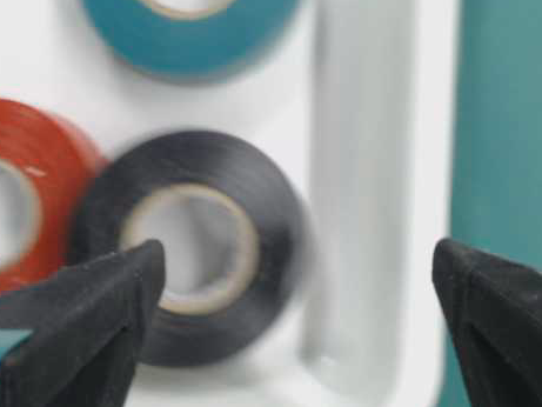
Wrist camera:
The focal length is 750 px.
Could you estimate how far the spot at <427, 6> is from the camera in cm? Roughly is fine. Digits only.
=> 20
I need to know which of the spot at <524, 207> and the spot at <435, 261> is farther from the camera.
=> spot at <524, 207>
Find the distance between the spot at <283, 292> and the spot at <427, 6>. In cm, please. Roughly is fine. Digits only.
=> 9
